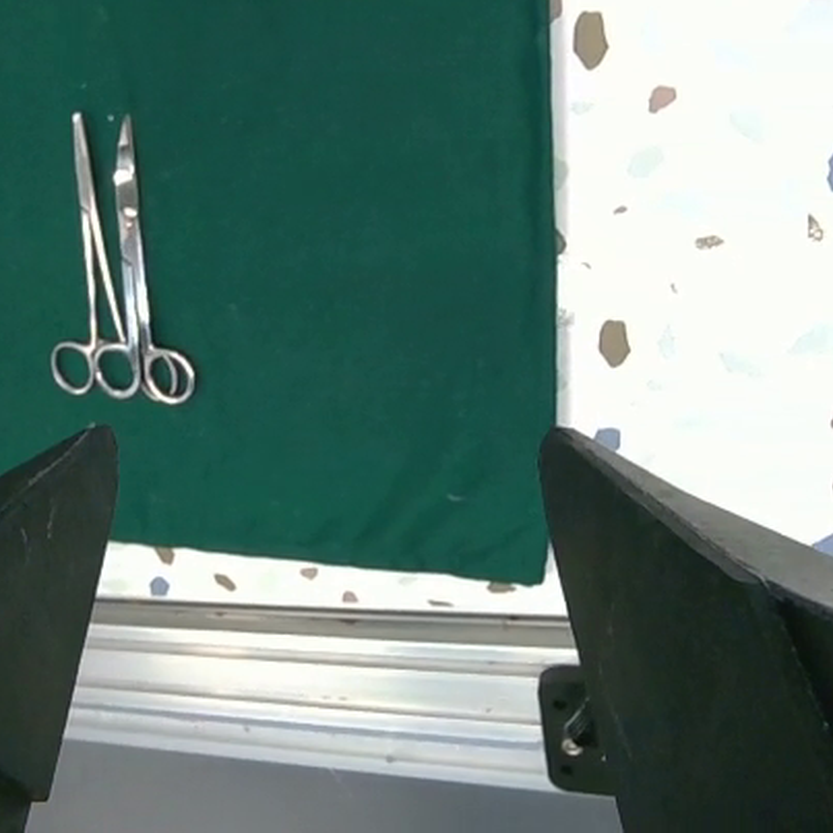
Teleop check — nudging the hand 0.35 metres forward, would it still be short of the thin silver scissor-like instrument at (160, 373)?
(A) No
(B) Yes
A

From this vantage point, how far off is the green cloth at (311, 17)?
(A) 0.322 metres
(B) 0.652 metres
A

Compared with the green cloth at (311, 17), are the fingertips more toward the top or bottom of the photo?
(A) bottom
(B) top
A

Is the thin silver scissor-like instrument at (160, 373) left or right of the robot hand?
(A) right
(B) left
B

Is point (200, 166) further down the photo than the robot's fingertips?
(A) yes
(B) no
B

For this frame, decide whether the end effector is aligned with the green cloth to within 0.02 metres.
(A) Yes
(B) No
B

